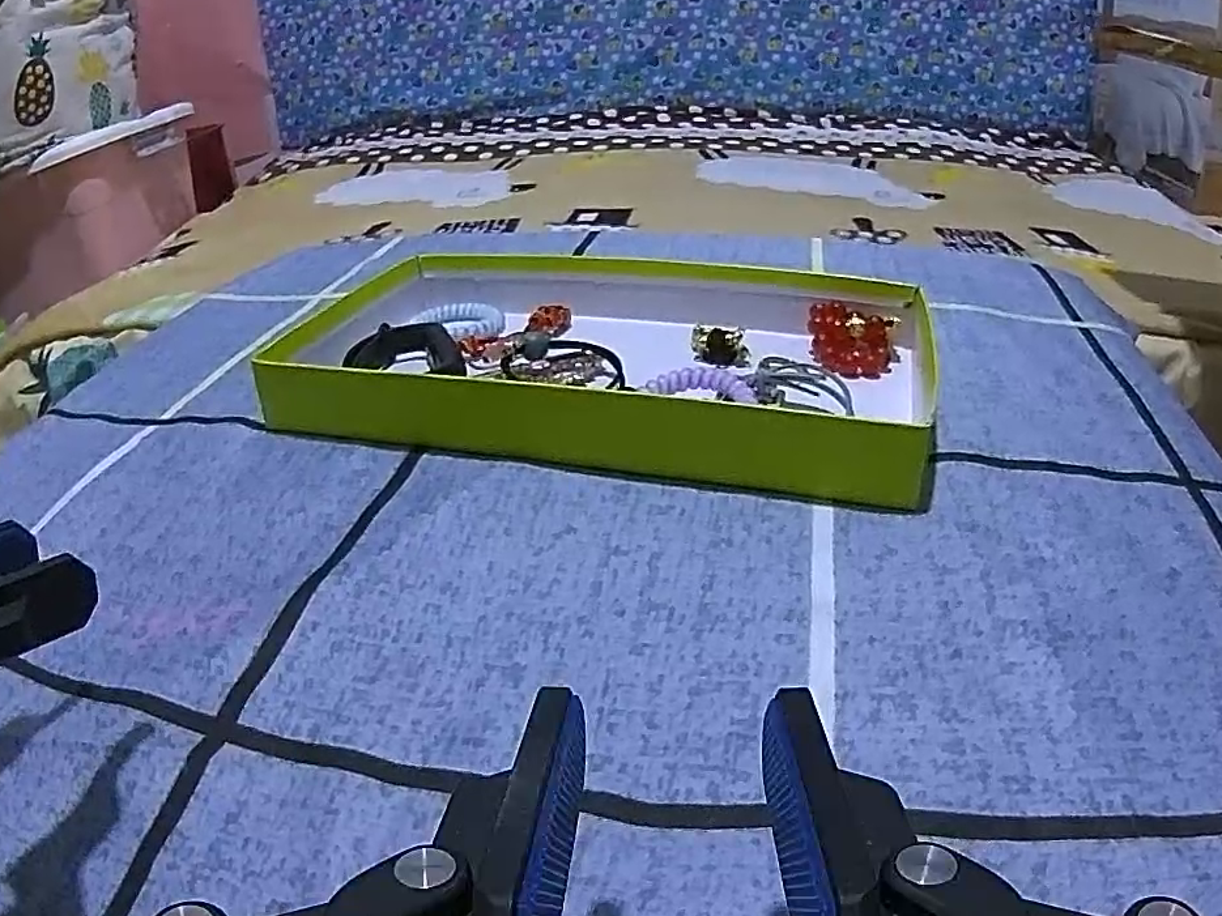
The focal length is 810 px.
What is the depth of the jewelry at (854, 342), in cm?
38.2
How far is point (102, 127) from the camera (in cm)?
89.1
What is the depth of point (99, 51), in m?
0.838
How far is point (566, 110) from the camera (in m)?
1.410
